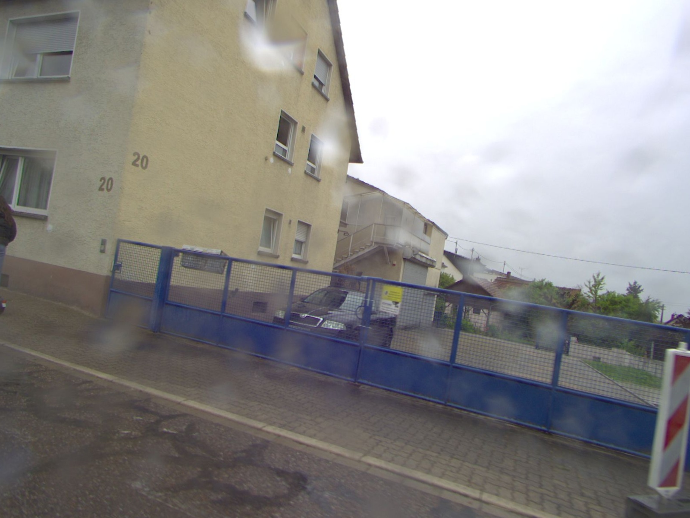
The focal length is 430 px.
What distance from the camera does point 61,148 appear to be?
9107 millimetres

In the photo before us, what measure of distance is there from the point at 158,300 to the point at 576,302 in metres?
35.1

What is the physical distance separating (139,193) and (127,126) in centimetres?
125

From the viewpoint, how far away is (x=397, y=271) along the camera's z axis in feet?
74.0

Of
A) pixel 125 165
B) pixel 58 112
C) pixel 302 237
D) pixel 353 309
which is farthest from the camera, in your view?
pixel 302 237

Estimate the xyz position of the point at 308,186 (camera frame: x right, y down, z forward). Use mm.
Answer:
(-1242, -2402, 14845)

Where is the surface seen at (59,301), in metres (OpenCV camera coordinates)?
(-5.73, 0.83, 8.69)

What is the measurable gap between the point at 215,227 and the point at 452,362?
7.17m

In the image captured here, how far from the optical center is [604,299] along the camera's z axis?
40.4m

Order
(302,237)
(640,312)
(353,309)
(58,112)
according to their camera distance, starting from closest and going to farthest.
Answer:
(353,309) → (58,112) → (302,237) → (640,312)

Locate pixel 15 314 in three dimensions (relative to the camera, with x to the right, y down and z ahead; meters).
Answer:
(-5.58, 0.91, 7.35)

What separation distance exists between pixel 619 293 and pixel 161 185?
143 feet

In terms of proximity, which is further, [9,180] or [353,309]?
[9,180]

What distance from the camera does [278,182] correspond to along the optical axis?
13.2 meters

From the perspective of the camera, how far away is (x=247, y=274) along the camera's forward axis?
40.3 feet

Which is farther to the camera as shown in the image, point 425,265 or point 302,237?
point 425,265

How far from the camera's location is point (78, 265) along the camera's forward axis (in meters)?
8.61

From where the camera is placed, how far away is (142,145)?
8.65m

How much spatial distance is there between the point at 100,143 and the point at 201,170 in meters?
2.12

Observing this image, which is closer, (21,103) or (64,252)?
(64,252)

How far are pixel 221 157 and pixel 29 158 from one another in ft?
13.5

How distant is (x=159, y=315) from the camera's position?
7.73 m

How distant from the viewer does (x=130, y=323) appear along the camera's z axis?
804 cm
